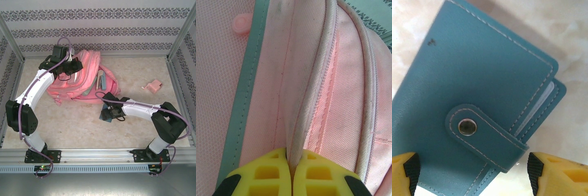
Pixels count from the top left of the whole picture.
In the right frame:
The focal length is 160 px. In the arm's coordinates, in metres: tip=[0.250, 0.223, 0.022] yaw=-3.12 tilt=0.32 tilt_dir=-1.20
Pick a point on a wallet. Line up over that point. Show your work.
Wallet: at (464, 82)
Where the gripper would land: (474, 160)
Error right in the image ≈ -0.004 m
Error up in the image ≈ 0.045 m
Image right, in the arm's axes = (cos(yaw), sin(yaw)) = (cos(-3.12), sin(-3.12)) = (-1.000, -0.022)
Image up, in the arm's axes = (-sin(yaw), cos(yaw)) = (0.022, -1.000)
Move = error right × image right + error up × image up = -0.004 × (-1.000, -0.022) + 0.045 × (0.022, -1.000) = (0.005, -0.045) m
Goal = tip + move = (0.250, 0.223) + (0.005, -0.045) = (0.255, 0.178) m
Length of the move = √(0.005² + (-0.045)²) = 0.045 m
Lined up before the move (within 0.02 m)? 0.045 ≥ 0.02, so no
